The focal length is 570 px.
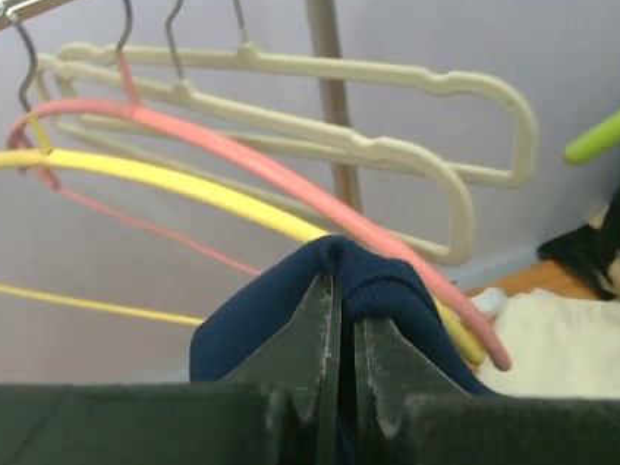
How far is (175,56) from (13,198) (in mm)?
303

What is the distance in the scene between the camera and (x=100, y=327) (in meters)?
0.693

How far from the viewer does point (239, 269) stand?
699 millimetres

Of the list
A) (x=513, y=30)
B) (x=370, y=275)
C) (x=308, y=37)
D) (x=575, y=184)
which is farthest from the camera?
(x=575, y=184)

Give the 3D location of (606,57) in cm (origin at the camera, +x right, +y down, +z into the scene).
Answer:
(35.5, -20.9, 65.4)

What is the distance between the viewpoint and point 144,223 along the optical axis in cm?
62.8

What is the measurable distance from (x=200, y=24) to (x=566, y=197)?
0.542m

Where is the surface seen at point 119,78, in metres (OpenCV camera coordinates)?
(-0.119, -0.097, 0.365)

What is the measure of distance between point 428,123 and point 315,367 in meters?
0.595

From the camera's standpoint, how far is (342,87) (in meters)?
0.425

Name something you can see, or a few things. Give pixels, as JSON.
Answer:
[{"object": "yellow hanger", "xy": [96, 165]}, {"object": "pink hanger", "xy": [241, 150]}]

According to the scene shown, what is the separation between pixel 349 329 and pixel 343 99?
13.73 inches

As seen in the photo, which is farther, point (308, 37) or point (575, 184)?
point (575, 184)

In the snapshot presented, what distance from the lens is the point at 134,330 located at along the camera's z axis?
0.708m

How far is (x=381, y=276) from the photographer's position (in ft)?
0.402

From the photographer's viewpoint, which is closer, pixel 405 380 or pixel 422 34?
pixel 405 380

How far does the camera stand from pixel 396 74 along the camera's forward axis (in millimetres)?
308

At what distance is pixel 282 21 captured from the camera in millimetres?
540
